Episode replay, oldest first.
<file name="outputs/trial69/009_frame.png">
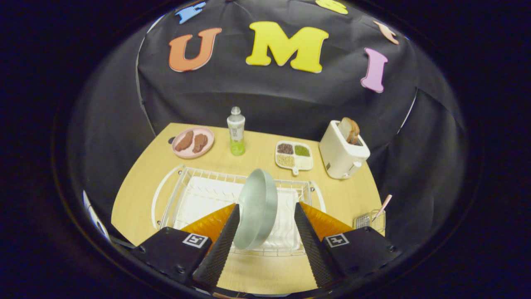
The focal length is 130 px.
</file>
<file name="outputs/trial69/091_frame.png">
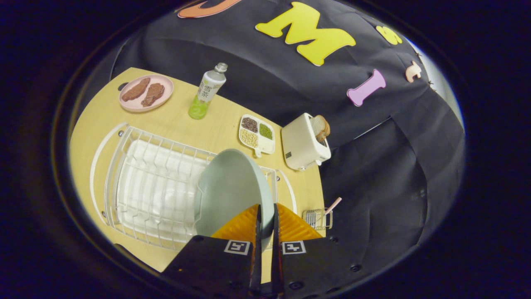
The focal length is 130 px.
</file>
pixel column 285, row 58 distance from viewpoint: 43 centimeters
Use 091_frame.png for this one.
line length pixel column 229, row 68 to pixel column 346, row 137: 92 centimeters
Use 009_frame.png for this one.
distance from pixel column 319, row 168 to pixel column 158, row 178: 71 centimeters
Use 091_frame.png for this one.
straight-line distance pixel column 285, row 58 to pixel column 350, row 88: 41 centimeters
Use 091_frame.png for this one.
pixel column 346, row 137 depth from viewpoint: 89 centimeters
